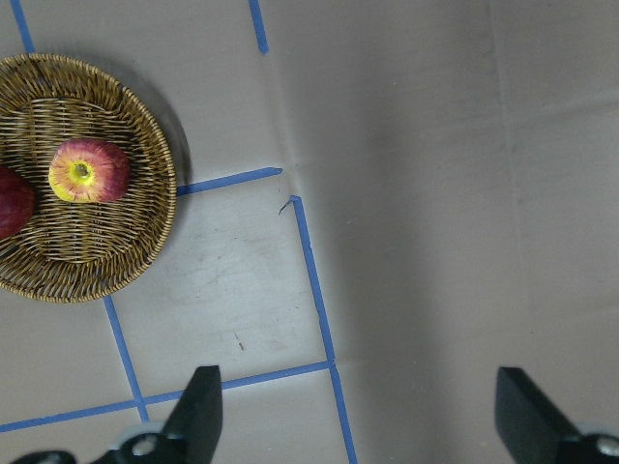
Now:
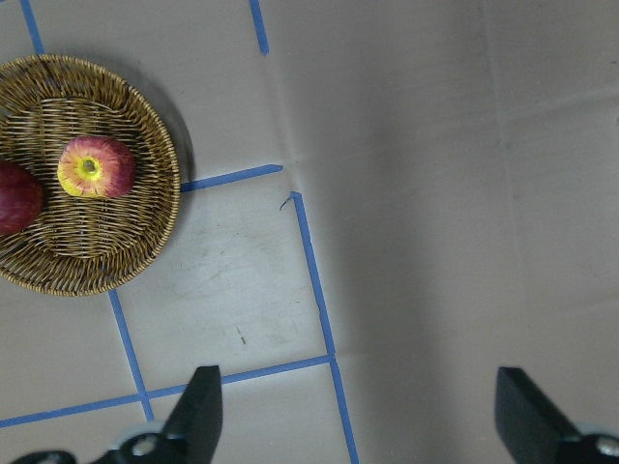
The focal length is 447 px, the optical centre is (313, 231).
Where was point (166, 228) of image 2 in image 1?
[162, 234]
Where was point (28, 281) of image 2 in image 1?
[20, 287]
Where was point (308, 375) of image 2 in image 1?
[307, 381]
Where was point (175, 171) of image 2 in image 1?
[171, 175]
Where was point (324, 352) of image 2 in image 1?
[324, 358]
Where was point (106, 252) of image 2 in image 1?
[100, 257]
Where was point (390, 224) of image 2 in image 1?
[392, 229]
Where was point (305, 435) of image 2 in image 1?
[304, 441]
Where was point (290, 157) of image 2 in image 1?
[290, 159]
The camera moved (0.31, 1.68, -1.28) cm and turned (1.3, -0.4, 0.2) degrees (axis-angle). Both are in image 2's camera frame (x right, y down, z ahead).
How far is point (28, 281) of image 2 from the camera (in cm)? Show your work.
In image 1: (20, 287)
Lens distortion: small
Without the rotation = (20, 287) rotated by (-1.3, 0.4, -0.2) degrees = (24, 298)
Disparity in y = 298 - 281 = 17 px
Pixels from centre = 298 - 231 = 67 px
Depth = (focal length * move down - pixels from centre * move ahead) / disparity = (447 * 1.68 - 67 * (-1.28)) / 17 = (750.96 - (-85.76)) / 17 = 836.72 / 17 = 49.2 cm
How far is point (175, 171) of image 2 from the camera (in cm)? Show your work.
In image 1: (171, 175)
Lens distortion: small
Without the rotation = (171, 175) rotated by (-1.3, 0.4, -0.2) degrees = (175, 186)
Disparity in y = 186 - 171 = 15 px
Pixels from centre = 186 - 231 = -45 px
Depth = (focal length * move down - pixels from centre * move ahead) / disparity = (447 * 1.68 - (-45) * (-1.28)) / 15 = (750.96 - 57.6) / 15 = 693.36 / 15 = 46.2 cm
